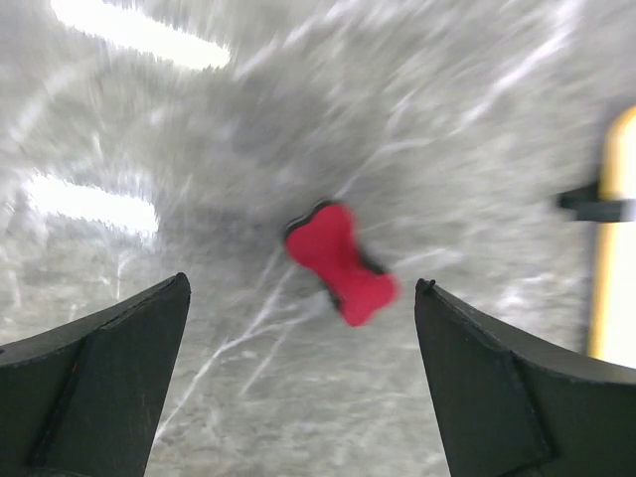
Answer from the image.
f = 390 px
I need to know: is the point at (381, 232) over 9 cm from the camera? (yes/no) Yes.
I need to know if the point at (522, 429) is closer than 5 cm to the camera. (yes/no) No.
Compare the point at (140, 414) with the point at (63, 207): which one is closer to the camera? Tell me briefly. Should be the point at (140, 414).
From where this photo was taken, how far away is the point at (443, 353)? (in cm) Tell me briefly. About 11.7 cm.
which is nearer, the point at (89, 401) or the point at (133, 33)
Tell me briefly. Should be the point at (89, 401).
Not the pixel distance, the real one: how far is the point at (89, 401) from the point at (63, 207)? (in cm) Tell me briefly. 13.5 cm
